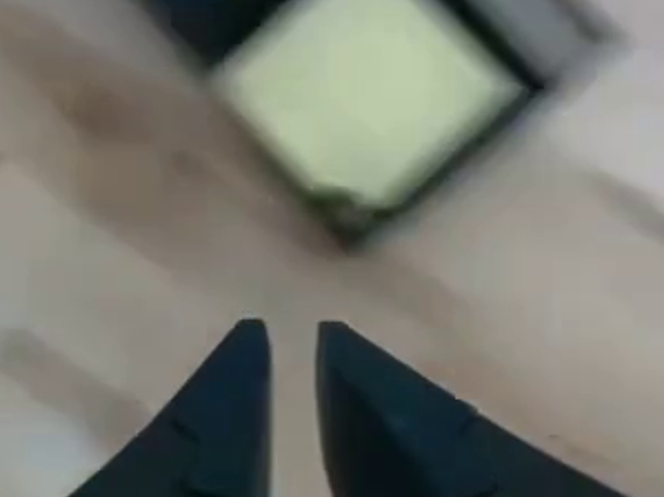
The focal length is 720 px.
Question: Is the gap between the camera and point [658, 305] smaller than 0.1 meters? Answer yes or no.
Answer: No.

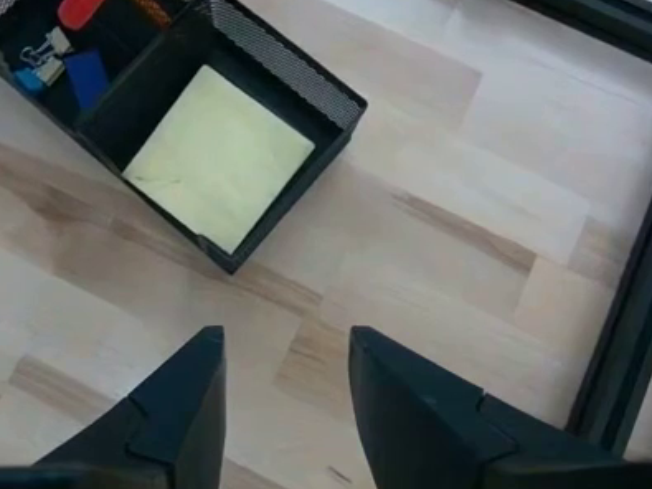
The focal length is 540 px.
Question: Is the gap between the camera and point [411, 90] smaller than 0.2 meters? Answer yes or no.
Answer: No.

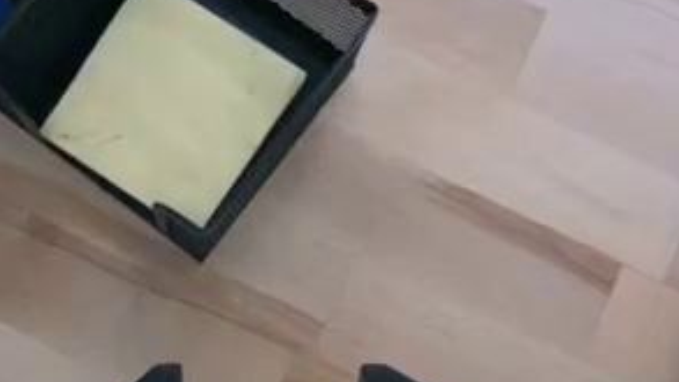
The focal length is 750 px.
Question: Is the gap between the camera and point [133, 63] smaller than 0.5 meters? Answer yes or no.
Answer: Yes.

